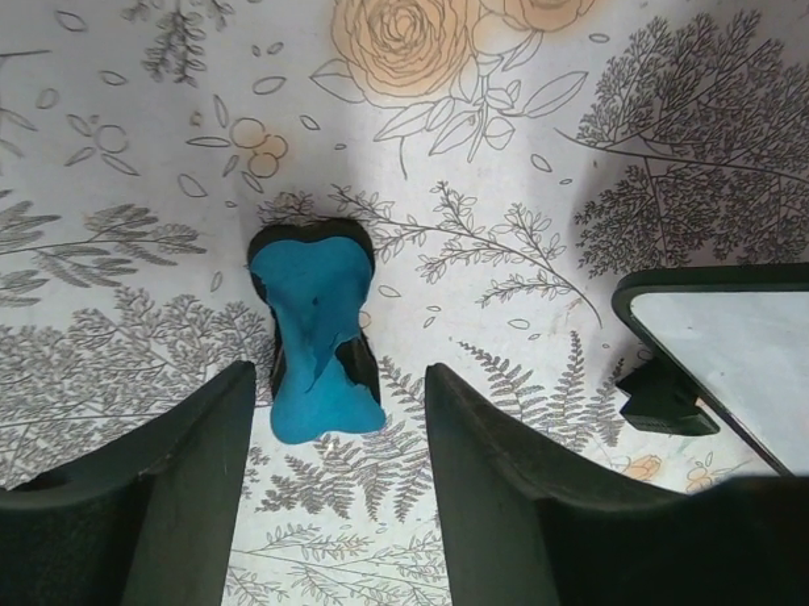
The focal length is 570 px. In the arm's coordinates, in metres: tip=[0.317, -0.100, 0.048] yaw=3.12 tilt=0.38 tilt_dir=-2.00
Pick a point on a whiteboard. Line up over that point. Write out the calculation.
Whiteboard: at (795, 355)
Spot straight below the gripper: (331, 337)
Error right in the image ≈ 0.123 m
Error up in the image ≈ 0.002 m
Image right, in the arm's axes = (cos(yaw), sin(yaw)) = (cos(3.12), sin(3.12)) = (-1.000, 0.022)
Image up, in the arm's axes = (-sin(yaw), cos(yaw)) = (-0.022, -1.000)
Move = error right · image right + error up · image up = 0.123 · (-1.000, 0.022) + 0.002 · (-0.022, -1.000) = (-0.123, 0.001) m
Goal = tip + move = (0.317, -0.100) + (-0.123, 0.001) = (0.194, -0.099) m
Length of the move = √((-0.123)² + 0.001²) = 0.123 m
Lined up before moving (within 0.02 m)? 0.123 ≥ 0.02, so no
